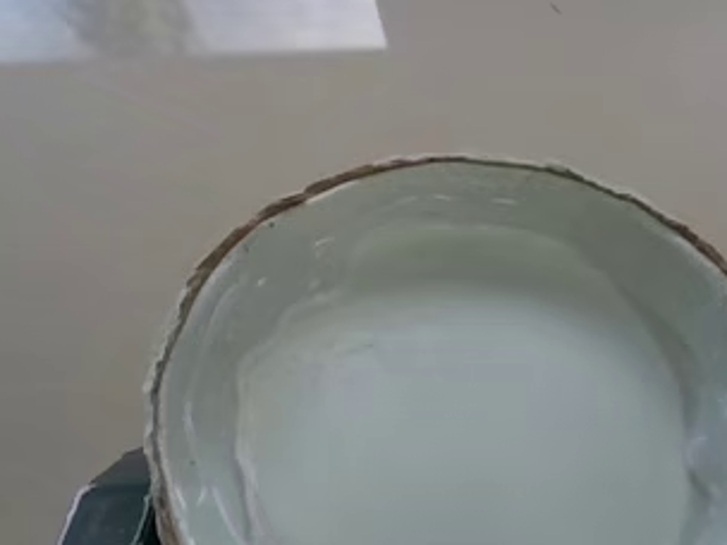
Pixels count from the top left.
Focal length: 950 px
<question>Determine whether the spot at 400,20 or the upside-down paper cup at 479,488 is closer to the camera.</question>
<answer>the upside-down paper cup at 479,488</answer>
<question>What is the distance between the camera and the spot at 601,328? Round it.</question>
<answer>8 cm</answer>
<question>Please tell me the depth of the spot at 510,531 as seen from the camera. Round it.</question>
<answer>7 cm</answer>
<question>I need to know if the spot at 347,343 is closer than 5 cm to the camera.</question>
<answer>no</answer>
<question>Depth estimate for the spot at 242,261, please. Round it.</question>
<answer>8 cm</answer>
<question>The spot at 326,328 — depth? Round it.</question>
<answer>8 cm</answer>
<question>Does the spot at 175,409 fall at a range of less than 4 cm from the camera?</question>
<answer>no</answer>
